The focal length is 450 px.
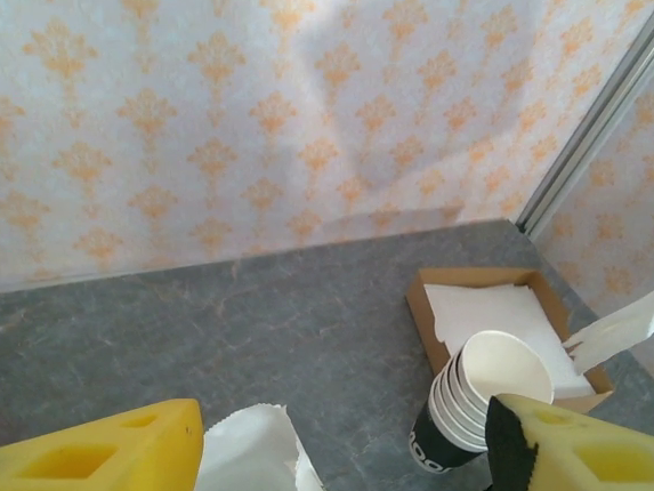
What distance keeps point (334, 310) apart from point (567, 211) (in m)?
0.518

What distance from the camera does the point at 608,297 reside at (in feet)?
2.571

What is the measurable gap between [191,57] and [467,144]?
1.435 feet

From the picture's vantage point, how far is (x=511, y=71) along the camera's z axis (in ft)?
2.074

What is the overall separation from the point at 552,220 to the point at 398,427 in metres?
0.567

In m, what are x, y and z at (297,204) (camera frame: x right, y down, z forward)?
(-0.044, -0.060, 0.668)

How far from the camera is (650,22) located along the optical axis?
0.648 meters

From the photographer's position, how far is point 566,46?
0.634m

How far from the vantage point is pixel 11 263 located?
1.838 ft

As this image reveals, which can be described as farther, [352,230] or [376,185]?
[352,230]

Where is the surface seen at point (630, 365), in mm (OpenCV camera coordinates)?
(467, 185, 672)

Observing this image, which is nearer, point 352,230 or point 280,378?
point 280,378

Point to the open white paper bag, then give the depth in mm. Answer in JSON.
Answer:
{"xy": [243, 457], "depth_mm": 237}

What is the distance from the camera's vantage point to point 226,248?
0.678 meters

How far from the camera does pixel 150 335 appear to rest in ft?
1.800

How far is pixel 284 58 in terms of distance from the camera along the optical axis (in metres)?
0.504

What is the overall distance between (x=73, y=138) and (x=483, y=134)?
566 millimetres

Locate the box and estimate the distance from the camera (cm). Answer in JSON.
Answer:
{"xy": [426, 310], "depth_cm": 61.5}

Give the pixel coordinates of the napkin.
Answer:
(650, 315)

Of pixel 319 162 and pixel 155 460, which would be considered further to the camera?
pixel 319 162
